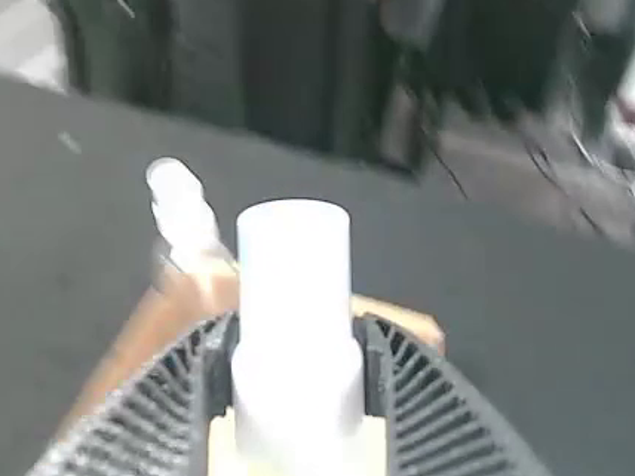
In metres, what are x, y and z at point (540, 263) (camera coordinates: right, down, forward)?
(0.146, 0.017, 0.440)

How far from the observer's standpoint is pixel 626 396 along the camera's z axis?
14.91 inches

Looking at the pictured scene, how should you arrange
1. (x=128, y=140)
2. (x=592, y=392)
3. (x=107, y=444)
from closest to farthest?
(x=107, y=444) < (x=592, y=392) < (x=128, y=140)

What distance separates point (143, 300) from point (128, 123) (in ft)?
0.560

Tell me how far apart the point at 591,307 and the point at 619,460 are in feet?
0.318

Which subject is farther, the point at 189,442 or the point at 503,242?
the point at 503,242

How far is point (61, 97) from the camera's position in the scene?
542 millimetres

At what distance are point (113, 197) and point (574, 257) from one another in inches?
12.39

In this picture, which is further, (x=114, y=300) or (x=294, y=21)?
(x=294, y=21)

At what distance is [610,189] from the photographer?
141.1cm

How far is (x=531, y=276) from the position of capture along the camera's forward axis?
433 millimetres

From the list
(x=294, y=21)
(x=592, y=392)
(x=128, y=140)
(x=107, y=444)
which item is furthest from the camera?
(x=294, y=21)

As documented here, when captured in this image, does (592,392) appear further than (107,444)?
Yes

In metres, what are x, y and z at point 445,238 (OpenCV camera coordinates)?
(0.087, 0.000, 0.453)

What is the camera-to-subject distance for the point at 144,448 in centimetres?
9.2

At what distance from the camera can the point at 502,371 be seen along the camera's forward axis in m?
0.388

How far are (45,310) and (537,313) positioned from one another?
298 mm

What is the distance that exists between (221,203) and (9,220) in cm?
13.9

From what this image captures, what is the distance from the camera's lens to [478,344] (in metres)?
0.399

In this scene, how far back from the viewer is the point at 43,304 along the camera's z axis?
1.349 ft

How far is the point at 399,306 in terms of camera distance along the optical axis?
0.416 metres

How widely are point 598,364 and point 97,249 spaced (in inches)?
12.44

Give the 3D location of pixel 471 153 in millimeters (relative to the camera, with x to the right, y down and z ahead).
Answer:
(341, -188, 1482)
